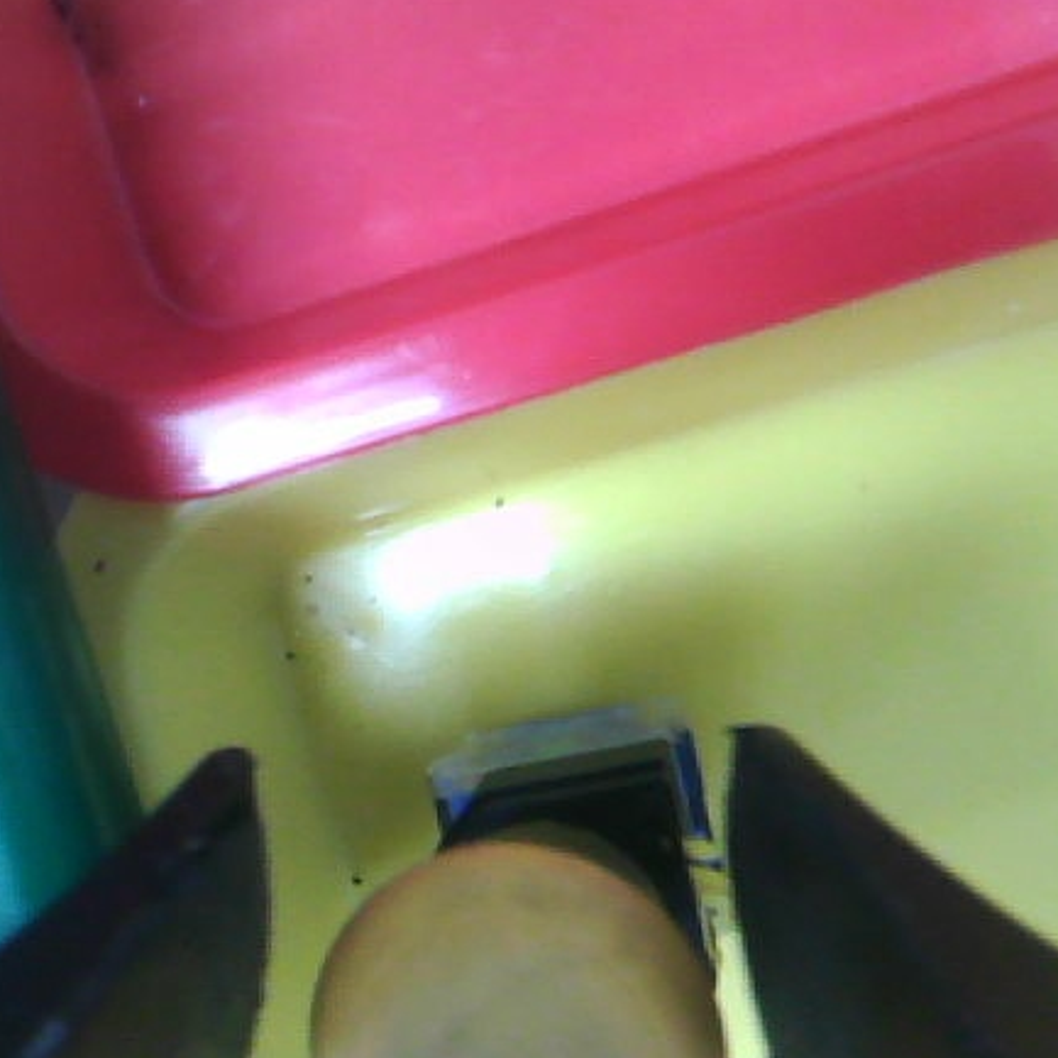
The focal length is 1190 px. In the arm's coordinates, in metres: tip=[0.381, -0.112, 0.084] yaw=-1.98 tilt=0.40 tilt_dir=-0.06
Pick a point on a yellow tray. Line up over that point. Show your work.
Yellow tray: pixel (978, 582)
Going straight down, the gripper lands at: (505, 831)
Gap right in the image ≈ 0.062 m
Gap up in the image ≈ 0.018 m
Image right, in the arm's axes = (cos(yaw), sin(yaw)) = (cos(-1.98), sin(-1.98)) = (-0.398, -0.917)
Image up, in the arm's axes = (-sin(yaw), cos(yaw)) = (0.917, -0.398)
Move = gap right · image right + gap up · image up = 0.062 · (-0.398, -0.917) + 0.018 · (0.917, -0.398) = (-0.008, -0.064) m
Target = tip + move = (0.381, -0.112) + (-0.008, -0.064) = (0.373, -0.176) m
Distance to move = √((-0.008)² + (-0.064)²) = 0.064 m
Lined up before moving (within 0.02 m)? 0.064 ≥ 0.02, so no
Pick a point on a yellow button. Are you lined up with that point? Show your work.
Yellow button: pixel (531, 995)
Going straight down, the gripper lands at: (505, 831)
Gap right in the image ≈ 0.003 m
Gap up in the image ≈ -0.013 m
Image right, in the arm's axes = (cos(yaw), sin(yaw)) = (cos(-1.98), sin(-1.98)) = (-0.398, -0.917)
Image up, in the arm's axes = (-sin(yaw), cos(yaw)) = (0.917, -0.398)
Move = gap right · image right + gap up · image up = 0.003 · (-0.398, -0.917) + (-0.013) · (0.917, -0.398) = (-0.013, 0.002) m
Target = tip + move = (0.381, -0.112) + (-0.013, 0.002) = (0.368, -0.110) m
Distance to move = √((-0.013)² + 0.002²) = 0.013 m
Lined up (within 0.02 m)? 0.013 < 0.02, so yes
